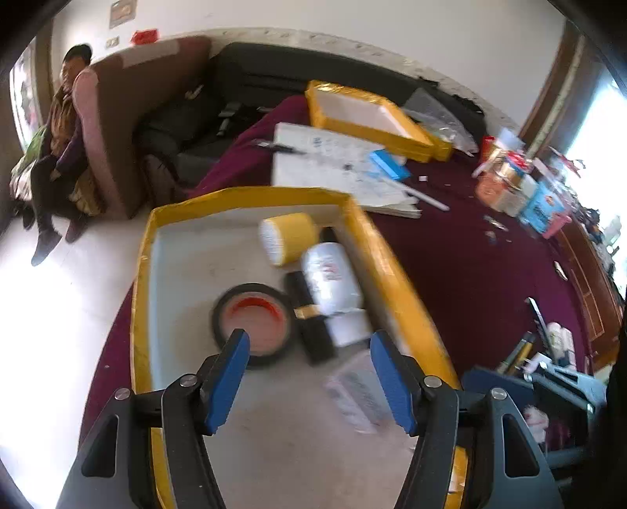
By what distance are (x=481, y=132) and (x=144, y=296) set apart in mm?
1866

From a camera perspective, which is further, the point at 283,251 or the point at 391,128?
the point at 391,128

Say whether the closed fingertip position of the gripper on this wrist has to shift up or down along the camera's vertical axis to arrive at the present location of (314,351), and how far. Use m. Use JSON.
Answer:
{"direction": "down", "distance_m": 0.021}

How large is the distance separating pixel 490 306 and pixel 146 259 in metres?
0.371

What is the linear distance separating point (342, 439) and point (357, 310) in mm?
97

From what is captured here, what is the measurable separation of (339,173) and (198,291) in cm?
23.7

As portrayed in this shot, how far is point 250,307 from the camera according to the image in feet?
0.558

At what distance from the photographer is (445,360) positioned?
5.57 inches

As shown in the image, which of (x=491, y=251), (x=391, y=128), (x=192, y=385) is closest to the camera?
(x=192, y=385)

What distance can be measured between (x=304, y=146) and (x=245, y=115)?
94.8 cm

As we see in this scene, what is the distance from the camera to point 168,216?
17.3 cm

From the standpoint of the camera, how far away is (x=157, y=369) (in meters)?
0.126

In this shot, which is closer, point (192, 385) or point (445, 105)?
point (192, 385)

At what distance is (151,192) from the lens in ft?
3.563

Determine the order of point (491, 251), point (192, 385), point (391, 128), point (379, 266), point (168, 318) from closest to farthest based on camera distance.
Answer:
point (192, 385) < point (168, 318) < point (379, 266) < point (491, 251) < point (391, 128)

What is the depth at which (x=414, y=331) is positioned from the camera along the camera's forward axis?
166mm

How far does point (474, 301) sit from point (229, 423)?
0.284 metres

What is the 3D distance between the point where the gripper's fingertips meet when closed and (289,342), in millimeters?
33

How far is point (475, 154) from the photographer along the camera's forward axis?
1.030m

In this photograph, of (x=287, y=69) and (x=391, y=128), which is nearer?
(x=391, y=128)

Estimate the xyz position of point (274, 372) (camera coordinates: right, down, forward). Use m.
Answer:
(-0.025, 0.072, 0.156)

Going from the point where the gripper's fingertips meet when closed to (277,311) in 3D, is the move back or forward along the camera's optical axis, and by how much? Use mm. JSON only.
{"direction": "forward", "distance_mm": 37}

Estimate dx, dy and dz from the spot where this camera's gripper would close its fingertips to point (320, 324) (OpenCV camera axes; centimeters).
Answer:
(0.8, 0.4, 3.8)

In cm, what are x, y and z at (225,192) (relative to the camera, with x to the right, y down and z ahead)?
(-6.9, -6.3, 18.0)

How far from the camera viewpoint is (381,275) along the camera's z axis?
195 mm

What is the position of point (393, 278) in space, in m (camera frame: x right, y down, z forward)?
(0.066, 0.008, 0.183)

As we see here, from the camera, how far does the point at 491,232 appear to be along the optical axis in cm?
33.7
